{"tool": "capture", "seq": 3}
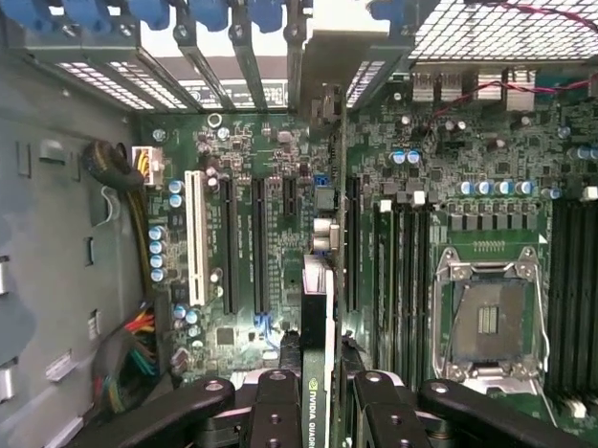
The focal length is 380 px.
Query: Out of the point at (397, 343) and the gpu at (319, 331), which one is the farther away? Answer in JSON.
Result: {"estimate": "point at (397, 343)"}
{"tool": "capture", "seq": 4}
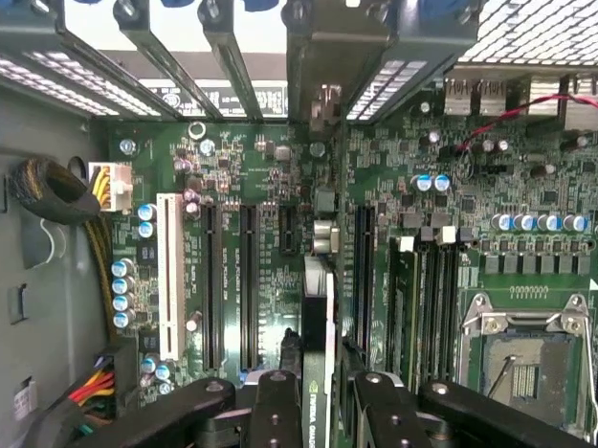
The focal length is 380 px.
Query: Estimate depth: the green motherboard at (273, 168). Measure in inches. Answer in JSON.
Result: {"estimate_in": 8}
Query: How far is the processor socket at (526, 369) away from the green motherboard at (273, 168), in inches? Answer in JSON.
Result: {"estimate_in": 7}
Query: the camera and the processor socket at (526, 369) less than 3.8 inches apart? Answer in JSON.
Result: {"estimate": false}
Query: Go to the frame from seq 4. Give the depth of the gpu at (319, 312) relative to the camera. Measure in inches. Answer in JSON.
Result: {"estimate_in": 5}
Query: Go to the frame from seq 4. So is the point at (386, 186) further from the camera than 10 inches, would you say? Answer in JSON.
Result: {"estimate": false}
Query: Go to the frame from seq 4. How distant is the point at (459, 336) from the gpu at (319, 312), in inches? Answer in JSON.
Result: {"estimate_in": 5}
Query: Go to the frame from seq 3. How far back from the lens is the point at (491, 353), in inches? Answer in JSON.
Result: {"estimate_in": 10}
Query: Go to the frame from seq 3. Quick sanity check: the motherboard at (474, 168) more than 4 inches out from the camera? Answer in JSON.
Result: {"estimate": true}
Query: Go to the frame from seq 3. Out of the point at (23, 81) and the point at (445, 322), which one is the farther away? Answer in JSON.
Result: {"estimate": "point at (445, 322)"}
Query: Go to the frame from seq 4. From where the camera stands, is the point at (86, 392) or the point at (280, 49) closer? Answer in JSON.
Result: {"estimate": "point at (280, 49)"}
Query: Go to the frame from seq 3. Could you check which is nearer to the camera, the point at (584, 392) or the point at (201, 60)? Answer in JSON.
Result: {"estimate": "point at (201, 60)"}
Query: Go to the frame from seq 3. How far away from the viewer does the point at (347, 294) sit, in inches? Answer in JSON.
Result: {"estimate_in": 10}
